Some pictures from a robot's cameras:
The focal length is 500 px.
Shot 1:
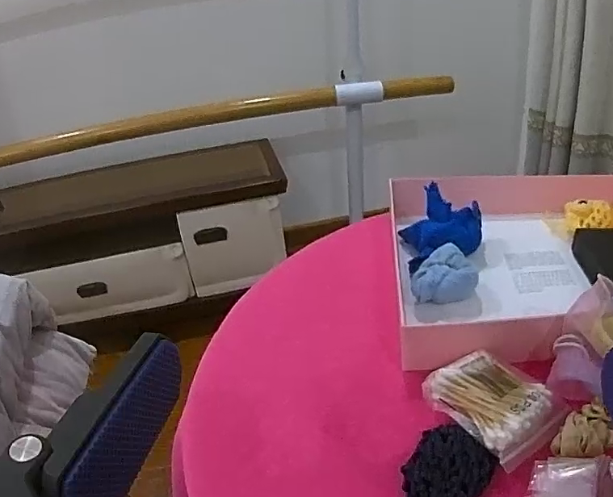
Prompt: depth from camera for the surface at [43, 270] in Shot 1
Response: 4.7 ft

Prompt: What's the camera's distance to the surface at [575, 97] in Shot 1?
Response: 4.9 ft

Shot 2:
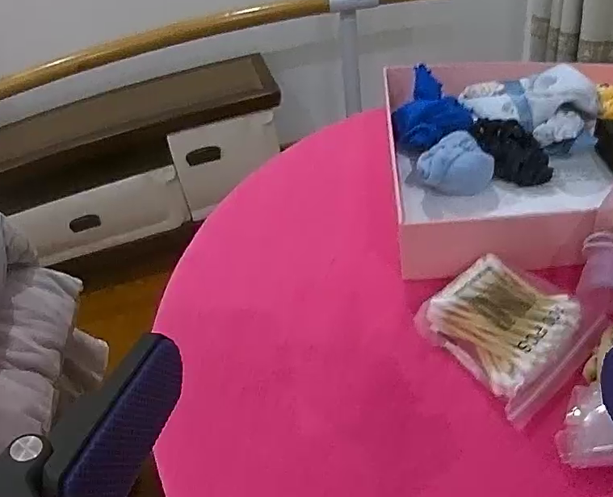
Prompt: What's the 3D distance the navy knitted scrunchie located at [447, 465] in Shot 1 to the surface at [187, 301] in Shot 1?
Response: 4.6 ft

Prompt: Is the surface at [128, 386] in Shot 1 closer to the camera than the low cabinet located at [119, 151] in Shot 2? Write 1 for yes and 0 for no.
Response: 1

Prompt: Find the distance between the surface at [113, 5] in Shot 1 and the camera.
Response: 4.6 ft

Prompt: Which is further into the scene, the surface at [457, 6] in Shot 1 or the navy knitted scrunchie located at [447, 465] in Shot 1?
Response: The surface at [457, 6] in Shot 1

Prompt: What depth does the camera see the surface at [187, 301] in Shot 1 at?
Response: 5.4 ft

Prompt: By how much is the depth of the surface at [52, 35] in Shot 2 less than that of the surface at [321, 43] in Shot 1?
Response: 0.9 ft

